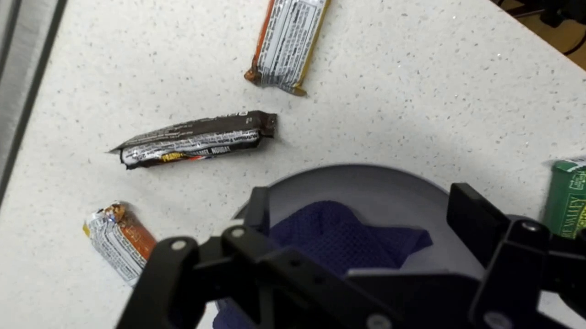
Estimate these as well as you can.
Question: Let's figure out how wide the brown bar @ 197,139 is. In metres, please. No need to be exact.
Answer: Maybe 0.03m.

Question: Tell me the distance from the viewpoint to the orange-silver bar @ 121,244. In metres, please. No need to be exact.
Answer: Looks like 0.30m.

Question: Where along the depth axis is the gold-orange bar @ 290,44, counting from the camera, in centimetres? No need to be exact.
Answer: Roughly 24cm from the viewpoint.

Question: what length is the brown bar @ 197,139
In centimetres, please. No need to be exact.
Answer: Around 13cm long.

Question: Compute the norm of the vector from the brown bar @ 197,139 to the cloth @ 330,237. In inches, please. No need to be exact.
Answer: Straight line: 5in.

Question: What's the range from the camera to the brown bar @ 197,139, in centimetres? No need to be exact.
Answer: Approximately 27cm.

